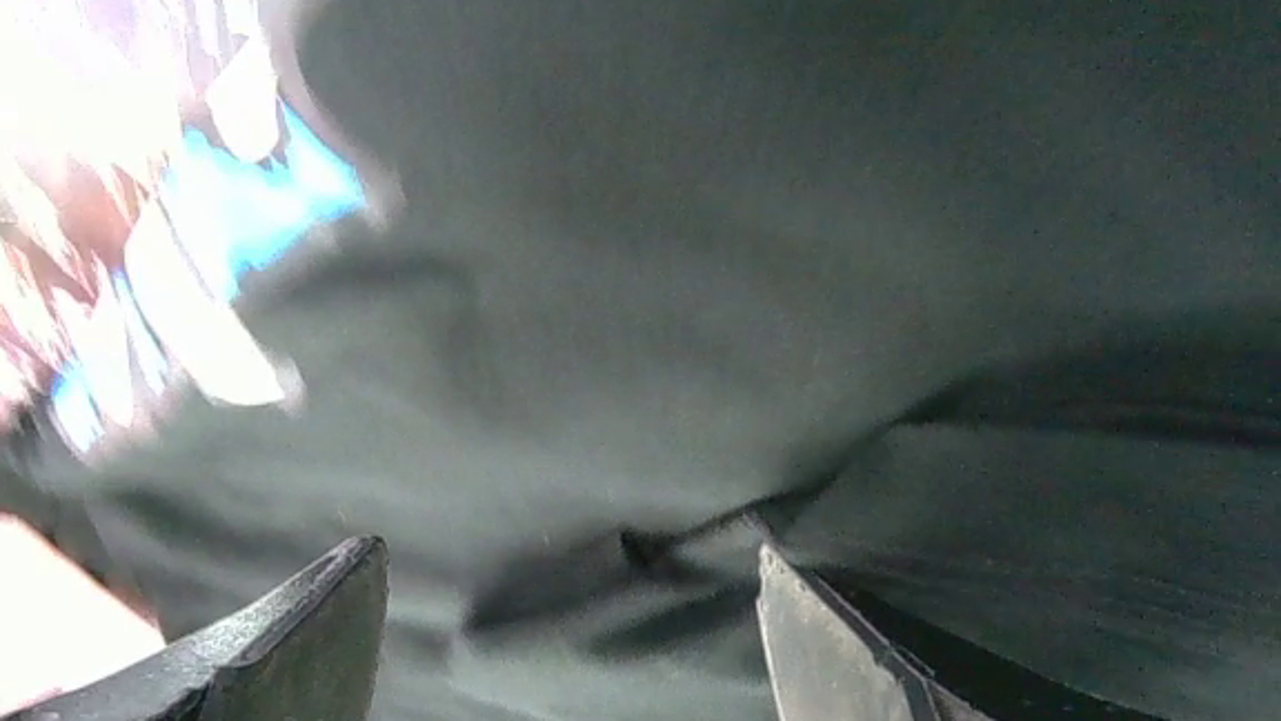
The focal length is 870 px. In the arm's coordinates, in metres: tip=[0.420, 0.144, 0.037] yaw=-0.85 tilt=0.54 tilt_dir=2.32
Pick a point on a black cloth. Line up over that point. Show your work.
Black cloth: pixel (859, 219)
Where the gripper would land: (628, 469)
Error right in the picture ≈ 0.028 m
Error up in the picture ≈ 0.066 m
Picture right, in the arm's axes = (cos(yaw), sin(yaw)) = (cos(-0.85), sin(-0.85)) = (0.660, -0.751)
Picture up, in the arm's axes = (-sin(yaw), cos(yaw)) = (0.751, 0.660)
Move = error right × picture right + error up × picture up = 0.028 × (0.660, -0.751) + 0.066 × (0.751, 0.660) = (0.068, 0.023) m
New position = tip + move = (0.420, 0.144) + (0.068, 0.023) = (0.488, 0.167) m
Length of the move = √(0.068² + 0.023²) = 0.072 m
Already lined up (within 0.02 m)? 0.072 ≥ 0.02, so no
